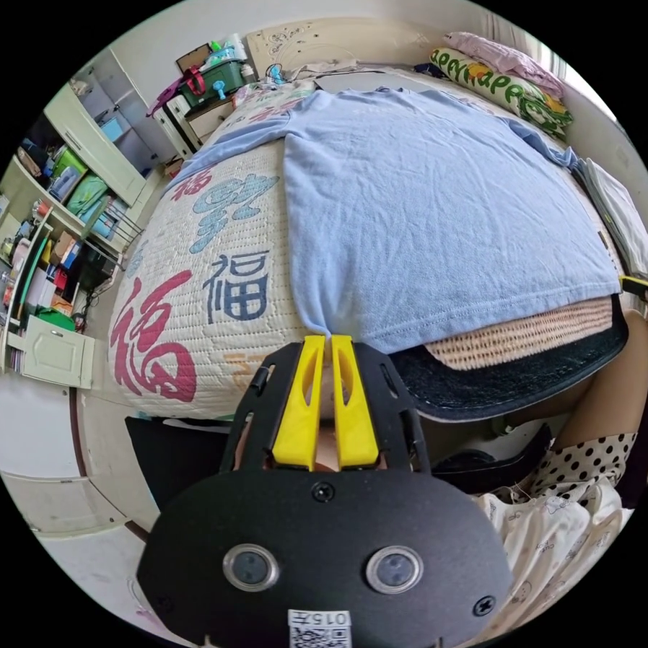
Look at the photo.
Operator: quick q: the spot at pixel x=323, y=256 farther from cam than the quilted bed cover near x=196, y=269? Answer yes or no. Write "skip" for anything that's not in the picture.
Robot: No
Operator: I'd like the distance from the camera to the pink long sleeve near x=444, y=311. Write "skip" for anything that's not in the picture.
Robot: skip
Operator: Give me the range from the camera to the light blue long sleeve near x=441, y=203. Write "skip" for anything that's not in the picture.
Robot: From where the picture was taken, the light blue long sleeve near x=441, y=203 is about 29.9 cm away.
